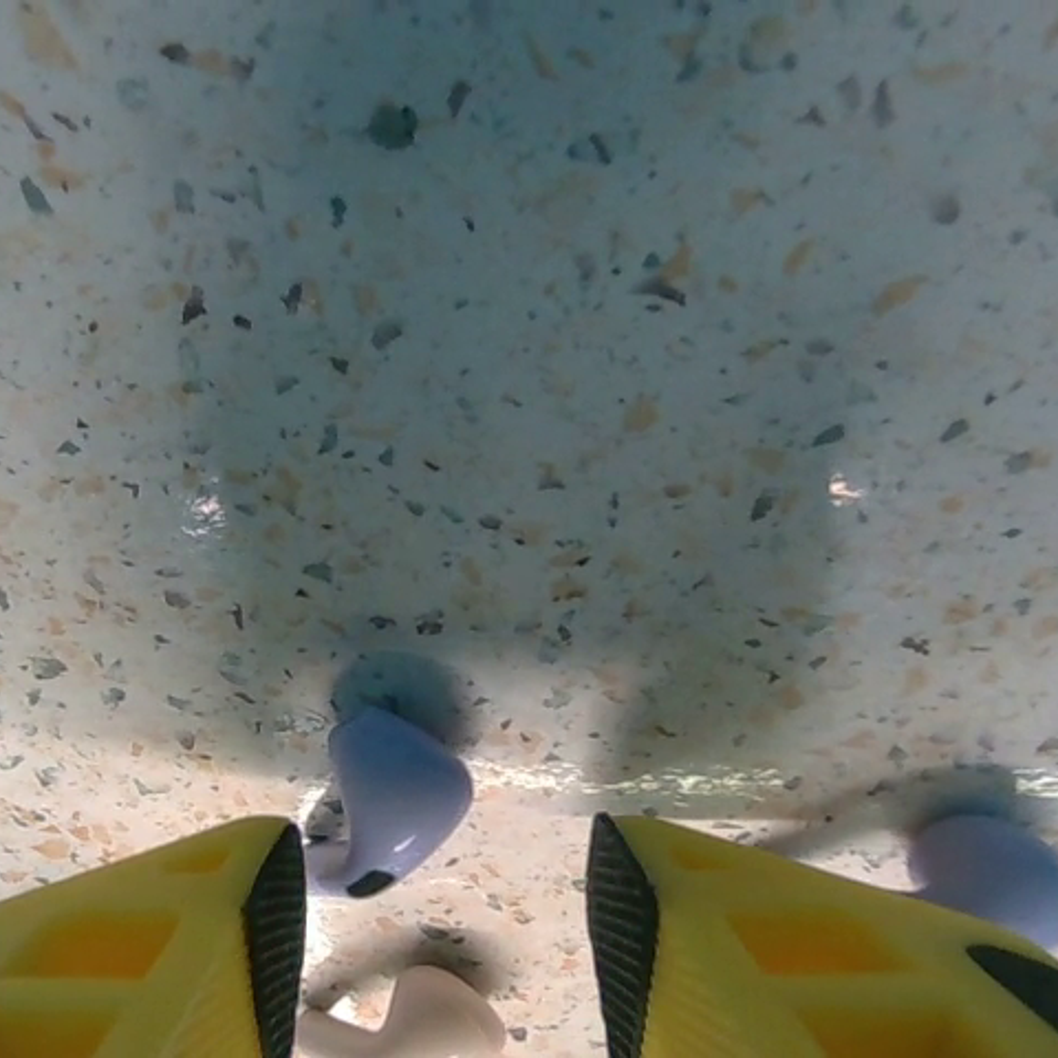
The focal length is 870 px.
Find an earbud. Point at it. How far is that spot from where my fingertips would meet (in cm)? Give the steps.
Where the fingertips would meet: at (445, 858), depth: about 9.3 cm
Earbud: at (408, 792), depth: about 8.9 cm
Ahead = object depth - fingertip depth = 8.9 - 9.3 = -0.4 cm
Right of the fingertips: about -0.4 cm
Down from the fingertips: about -0.8 cm
Straight-line distance = sqrt(ahead^2 + right^2 + down^2) = sqrt((-0.4)^2 + (-0.4)^2 + (-0.8)^2) = 1.0 cm
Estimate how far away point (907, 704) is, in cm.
8.6
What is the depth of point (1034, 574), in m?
0.077
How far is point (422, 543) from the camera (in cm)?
8.4
